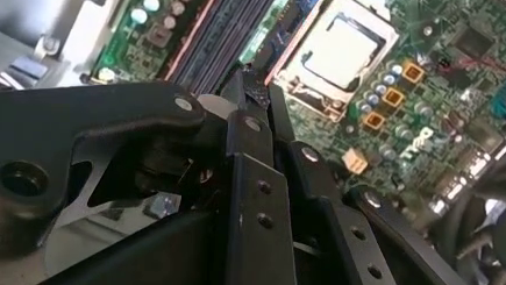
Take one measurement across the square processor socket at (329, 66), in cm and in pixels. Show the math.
True span ≈ 6.5 cm
Endpoints: (304, 102), (370, 11)
Span in pixels = √((370 − 304)² + (102 − 11)²) = 112 px
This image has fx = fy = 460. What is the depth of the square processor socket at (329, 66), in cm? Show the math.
Depth = focal length × true span / span in pixels = 460 × 6.5 / 112 = 26.7 cm
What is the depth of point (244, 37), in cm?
25.8
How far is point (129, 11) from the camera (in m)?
0.254
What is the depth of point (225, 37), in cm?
25.6
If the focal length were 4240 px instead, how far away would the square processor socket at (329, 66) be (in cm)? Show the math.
Depth = focal length × true span / span in pixels = 4240 × 6.5 / 112 = 246.1 cm
